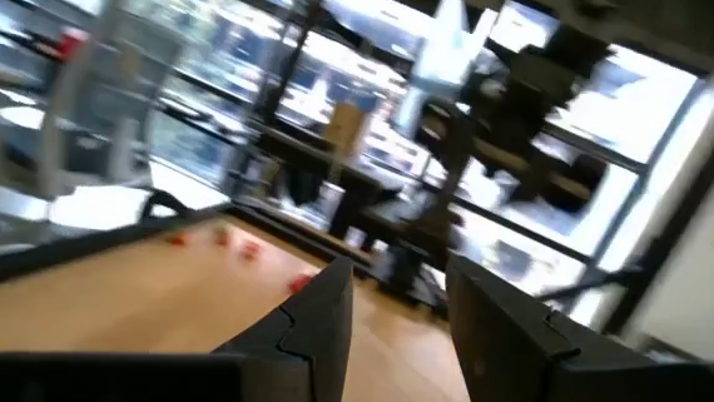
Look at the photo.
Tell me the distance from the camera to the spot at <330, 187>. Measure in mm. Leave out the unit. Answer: 1187
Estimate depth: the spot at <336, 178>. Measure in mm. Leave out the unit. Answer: 1159
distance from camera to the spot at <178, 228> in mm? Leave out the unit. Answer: 618
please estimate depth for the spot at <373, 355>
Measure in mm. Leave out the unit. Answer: 539
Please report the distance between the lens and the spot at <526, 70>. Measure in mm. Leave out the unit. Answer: 413
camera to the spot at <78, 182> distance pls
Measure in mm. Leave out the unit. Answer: 1542
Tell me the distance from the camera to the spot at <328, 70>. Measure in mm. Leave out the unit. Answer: 2732
